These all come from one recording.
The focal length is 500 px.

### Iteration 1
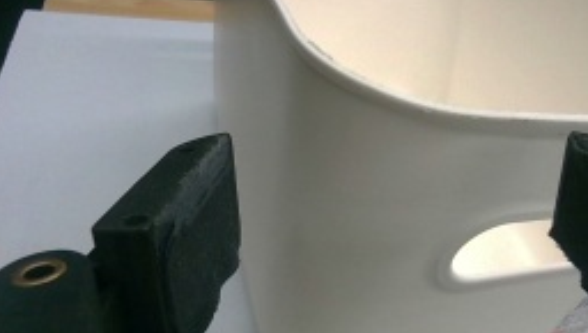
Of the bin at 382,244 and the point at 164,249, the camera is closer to the point at 164,249.
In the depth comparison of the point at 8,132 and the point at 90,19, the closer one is the point at 8,132.
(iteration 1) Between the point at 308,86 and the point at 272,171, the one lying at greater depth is the point at 272,171.

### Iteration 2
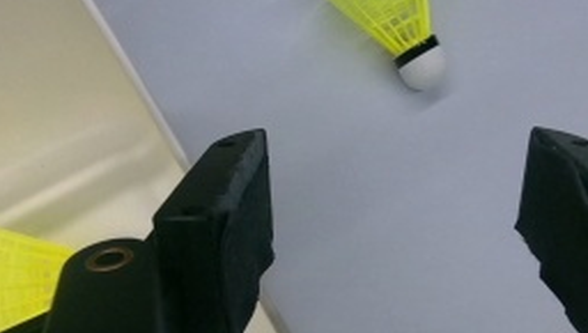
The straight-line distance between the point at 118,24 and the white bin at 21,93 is 85 mm.
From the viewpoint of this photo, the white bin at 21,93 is 233 mm away.

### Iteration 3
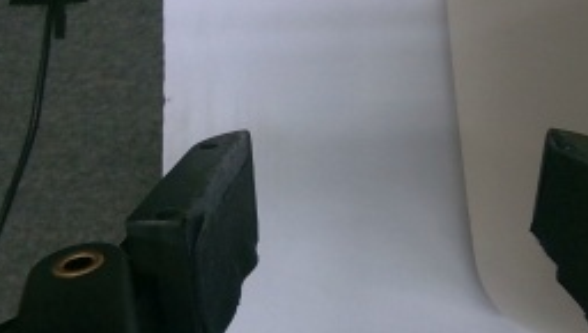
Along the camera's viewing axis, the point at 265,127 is 228 mm out.
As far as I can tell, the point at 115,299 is 68 mm from the camera.
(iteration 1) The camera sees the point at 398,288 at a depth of 144 mm.
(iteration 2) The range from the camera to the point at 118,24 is 300 mm.
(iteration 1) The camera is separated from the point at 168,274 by 75 mm.
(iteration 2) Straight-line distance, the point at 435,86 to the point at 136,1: 178 mm.
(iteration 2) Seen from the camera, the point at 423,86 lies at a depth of 266 mm.
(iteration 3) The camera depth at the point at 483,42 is 191 mm.
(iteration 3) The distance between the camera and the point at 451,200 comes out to 215 mm.
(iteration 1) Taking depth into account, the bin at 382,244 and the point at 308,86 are 47 mm apart.
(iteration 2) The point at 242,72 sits 288 mm from the camera.
